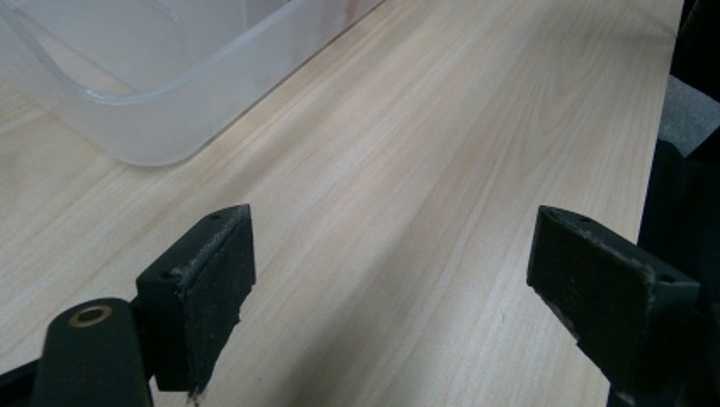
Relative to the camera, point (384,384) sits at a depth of 13.8 centimeters.
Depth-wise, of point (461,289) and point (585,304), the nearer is point (585,304).
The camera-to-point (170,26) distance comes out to 19.8 centimeters.
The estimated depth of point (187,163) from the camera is 16.3 centimeters.
